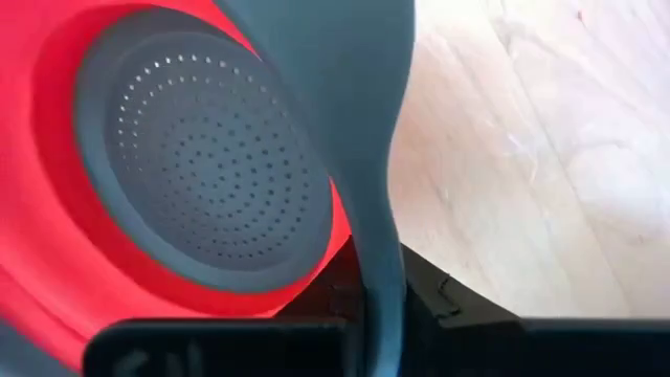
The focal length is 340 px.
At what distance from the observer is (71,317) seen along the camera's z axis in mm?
147

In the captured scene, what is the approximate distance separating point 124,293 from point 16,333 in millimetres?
39

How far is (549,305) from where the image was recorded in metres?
0.154

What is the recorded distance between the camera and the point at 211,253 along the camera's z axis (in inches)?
6.32

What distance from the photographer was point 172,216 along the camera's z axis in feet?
0.527

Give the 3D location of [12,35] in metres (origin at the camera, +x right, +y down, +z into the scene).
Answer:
(-0.122, -0.058, 0.125)

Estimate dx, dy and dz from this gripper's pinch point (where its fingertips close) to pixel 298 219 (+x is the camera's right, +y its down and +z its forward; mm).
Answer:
(-26, -6, 32)

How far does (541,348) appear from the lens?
33 millimetres

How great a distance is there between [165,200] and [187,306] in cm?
5.2

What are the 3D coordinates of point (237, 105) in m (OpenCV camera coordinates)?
(-0.040, -0.034, 0.134)

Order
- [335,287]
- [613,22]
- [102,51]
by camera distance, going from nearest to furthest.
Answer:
[335,287] → [613,22] → [102,51]

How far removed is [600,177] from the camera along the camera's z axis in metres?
0.132

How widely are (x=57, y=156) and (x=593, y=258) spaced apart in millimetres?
245

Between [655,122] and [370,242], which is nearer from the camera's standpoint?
[370,242]

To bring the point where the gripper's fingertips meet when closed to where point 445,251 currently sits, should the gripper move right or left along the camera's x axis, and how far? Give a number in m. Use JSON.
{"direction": "right", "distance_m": 0.042}

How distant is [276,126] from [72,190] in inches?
4.30

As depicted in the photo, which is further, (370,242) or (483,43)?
(483,43)

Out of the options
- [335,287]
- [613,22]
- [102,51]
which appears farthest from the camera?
[102,51]

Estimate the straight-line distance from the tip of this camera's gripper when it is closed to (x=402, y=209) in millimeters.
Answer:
56

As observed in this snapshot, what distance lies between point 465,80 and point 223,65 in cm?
9.6

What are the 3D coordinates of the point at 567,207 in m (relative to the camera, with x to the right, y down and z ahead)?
(0.097, 0.008, 0.138)

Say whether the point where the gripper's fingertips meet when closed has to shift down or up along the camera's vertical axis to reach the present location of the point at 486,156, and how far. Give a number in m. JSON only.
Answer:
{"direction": "up", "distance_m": 0.032}

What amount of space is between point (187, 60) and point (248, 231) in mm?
76

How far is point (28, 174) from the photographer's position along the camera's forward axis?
0.491ft

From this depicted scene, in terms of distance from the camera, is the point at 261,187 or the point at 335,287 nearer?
the point at 335,287

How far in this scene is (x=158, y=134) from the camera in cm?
14.8

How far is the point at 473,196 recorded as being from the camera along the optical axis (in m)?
0.148
